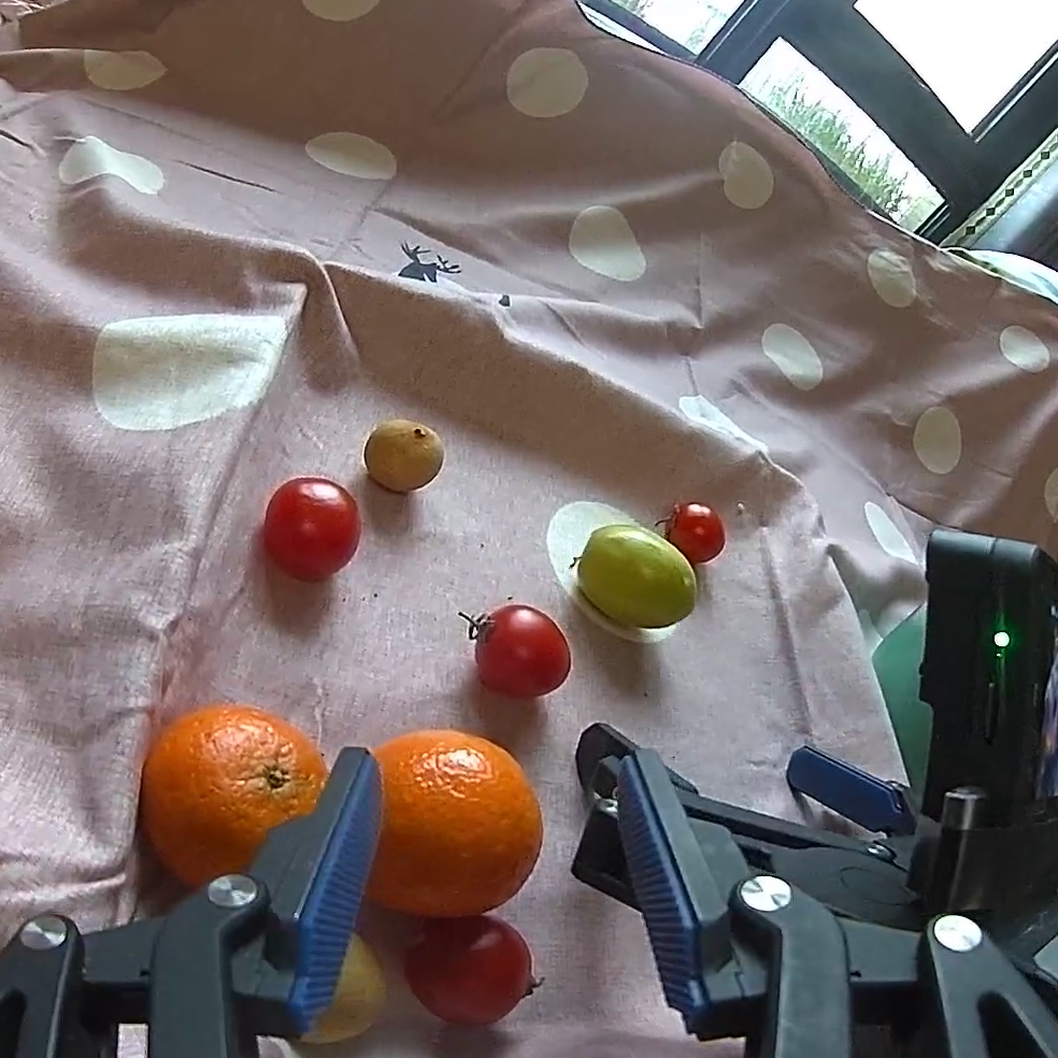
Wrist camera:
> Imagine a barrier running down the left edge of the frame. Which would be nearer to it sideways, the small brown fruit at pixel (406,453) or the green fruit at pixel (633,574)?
the small brown fruit
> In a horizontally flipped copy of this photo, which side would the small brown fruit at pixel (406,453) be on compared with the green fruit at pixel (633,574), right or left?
right
